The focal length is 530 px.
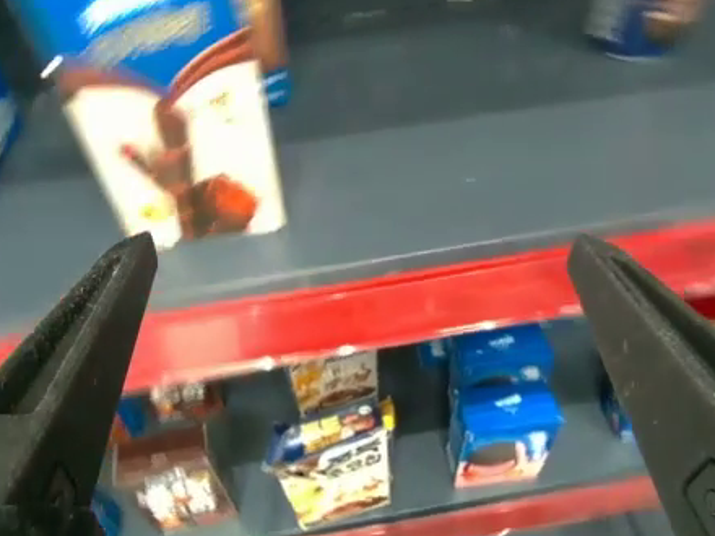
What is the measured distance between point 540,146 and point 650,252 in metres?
0.093

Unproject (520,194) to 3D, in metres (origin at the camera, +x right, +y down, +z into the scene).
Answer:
(0.085, -0.039, 0.285)

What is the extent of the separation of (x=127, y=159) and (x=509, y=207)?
0.626 feet

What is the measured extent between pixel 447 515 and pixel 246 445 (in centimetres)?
23.6

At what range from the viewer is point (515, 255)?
0.260 m

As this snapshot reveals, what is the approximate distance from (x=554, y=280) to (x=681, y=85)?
17.5 cm

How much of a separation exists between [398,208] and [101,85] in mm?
154

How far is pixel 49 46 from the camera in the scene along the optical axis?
20.4 centimetres

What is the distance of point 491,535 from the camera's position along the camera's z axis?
577 millimetres

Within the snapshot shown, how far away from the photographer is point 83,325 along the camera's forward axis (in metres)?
0.089

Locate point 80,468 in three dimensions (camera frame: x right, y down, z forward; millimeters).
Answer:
(-45, 32, 80)

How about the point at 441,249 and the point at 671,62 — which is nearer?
the point at 441,249

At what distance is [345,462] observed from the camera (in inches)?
18.77

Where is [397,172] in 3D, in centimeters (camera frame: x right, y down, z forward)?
(2.2, -5.5, 30.9)

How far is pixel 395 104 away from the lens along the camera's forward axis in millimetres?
359

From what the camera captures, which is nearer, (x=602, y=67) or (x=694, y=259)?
(x=694, y=259)

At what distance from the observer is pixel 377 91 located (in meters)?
0.371

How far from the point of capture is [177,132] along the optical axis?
238 mm

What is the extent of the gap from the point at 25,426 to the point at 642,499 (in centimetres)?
66.4

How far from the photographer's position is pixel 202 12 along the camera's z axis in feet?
0.673
